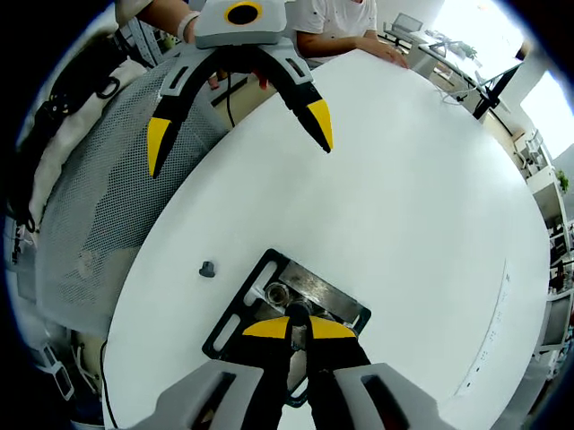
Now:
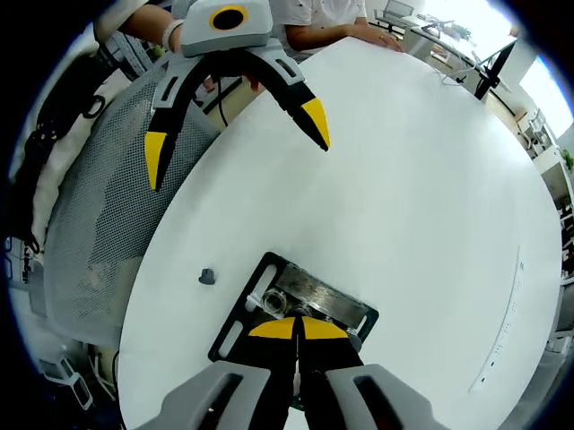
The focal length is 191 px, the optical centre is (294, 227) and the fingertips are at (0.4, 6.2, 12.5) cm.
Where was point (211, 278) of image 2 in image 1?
[211, 271]
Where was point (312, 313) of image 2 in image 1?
[313, 307]
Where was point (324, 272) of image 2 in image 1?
[322, 270]
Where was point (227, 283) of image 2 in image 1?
[227, 277]
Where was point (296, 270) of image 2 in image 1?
[298, 266]
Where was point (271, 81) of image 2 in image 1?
[279, 79]
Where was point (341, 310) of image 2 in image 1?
[339, 305]
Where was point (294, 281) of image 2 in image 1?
[296, 276]
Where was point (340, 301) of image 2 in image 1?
[338, 297]
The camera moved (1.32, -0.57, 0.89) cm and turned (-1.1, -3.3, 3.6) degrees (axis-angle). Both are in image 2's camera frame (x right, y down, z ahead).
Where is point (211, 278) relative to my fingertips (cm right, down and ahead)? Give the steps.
Match in image 1: (211, 271)
Lens distortion: small
Corrected for the turn = (211, 271) rotated by (1.1, 3.3, -3.6) degrees = (227, 271)
Parallax in x = 227 - 211 = 16 px
Pixels from centre = 227 - 294 = -67 px
Depth = (focal length × move right - pixels from centre × move ahead) / parallax = (191 × 1.32 - (-67) × 0.89) / 16 = (252.12 - (-59.63)) / 16 = 311.75 / 16 = 19.5 cm
Right of the camera ≈ -9.4 cm
Down from the camera ≈ 5.8 cm
Offset = (right, down, depth) - fingertips = (-9.4, 5.8, 19.5) - (0.4, 6.2, 12.5) = (-9.8, -0.4, 7.0) cm
Between the fingers? no
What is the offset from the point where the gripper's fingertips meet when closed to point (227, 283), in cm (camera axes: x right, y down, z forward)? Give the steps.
Match in image 1: (227, 277)
Lens distortion: small
Corrected for the turn = (227, 277) rotated by (1.1, 3.3, -3.6) degrees = (242, 276)
Parallax in x = 242 - 227 = 15 px
Pixels from centre = 242 - 294 = -52 px
Depth = (focal length × move right - pixels from centre × move ahead) / parallax = (191 × 1.32 - (-52) × 0.89) / 15 = (252.12 - (-46.28)) / 15 = 298.4 / 15 = 19.9 cm
Right of the camera ≈ -7.6 cm
Down from the camera ≈ 6.3 cm
Offset = (right, down, depth) - fingertips = (-7.6, 6.3, 19.9) - (0.4, 6.2, 12.5) = (-8.0, 0.1, 7.4) cm
Between the fingers? no
